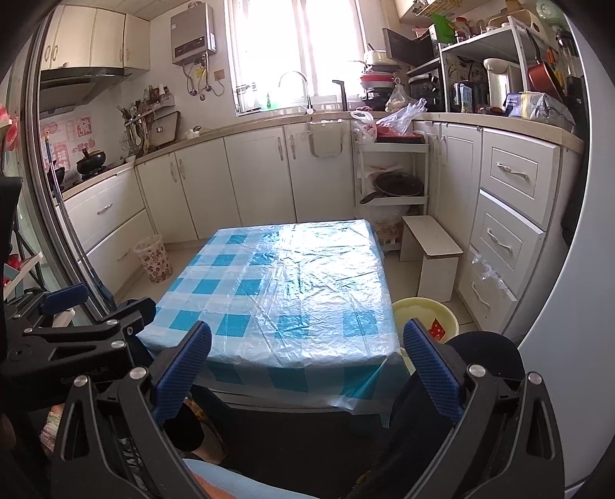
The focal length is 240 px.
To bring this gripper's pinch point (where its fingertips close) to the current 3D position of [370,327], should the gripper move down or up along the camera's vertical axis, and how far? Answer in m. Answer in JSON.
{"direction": "down", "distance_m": 0.074}

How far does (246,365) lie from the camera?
32.2cm

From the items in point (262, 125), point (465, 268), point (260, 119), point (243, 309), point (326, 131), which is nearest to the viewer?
point (243, 309)

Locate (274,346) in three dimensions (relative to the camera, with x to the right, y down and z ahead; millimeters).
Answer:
(-51, 137, 346)

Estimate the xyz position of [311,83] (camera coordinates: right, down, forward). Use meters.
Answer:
(0.027, -1.367, 1.486)

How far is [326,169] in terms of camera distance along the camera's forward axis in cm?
127.5

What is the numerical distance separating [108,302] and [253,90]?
1.796 meters

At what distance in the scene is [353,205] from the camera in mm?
1391

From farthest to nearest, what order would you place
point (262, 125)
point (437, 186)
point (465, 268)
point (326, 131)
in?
point (262, 125) > point (326, 131) > point (437, 186) > point (465, 268)

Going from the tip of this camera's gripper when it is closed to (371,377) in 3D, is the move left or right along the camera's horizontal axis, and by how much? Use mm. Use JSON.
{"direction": "right", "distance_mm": 86}

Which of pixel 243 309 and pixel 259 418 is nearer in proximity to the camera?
pixel 243 309

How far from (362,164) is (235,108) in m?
1.226

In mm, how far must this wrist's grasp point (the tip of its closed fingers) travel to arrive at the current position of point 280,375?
237

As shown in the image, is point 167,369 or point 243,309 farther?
point 243,309

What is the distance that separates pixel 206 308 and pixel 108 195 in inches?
51.12

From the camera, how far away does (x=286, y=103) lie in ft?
5.116

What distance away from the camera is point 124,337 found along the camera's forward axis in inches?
3.47

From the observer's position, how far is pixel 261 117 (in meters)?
1.601

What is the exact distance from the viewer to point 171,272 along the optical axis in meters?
1.365

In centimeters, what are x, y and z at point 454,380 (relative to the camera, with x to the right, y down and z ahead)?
(5.3, 4.4, 6.4)

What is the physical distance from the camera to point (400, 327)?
645mm

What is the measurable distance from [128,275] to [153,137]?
115.9 cm

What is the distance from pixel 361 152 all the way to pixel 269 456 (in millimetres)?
1233

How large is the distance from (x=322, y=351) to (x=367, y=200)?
0.879 m

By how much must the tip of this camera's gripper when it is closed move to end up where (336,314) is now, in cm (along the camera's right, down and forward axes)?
(4.8, 6.1, 26.3)

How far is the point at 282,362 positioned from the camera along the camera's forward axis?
318mm

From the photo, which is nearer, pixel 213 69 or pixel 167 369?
pixel 167 369
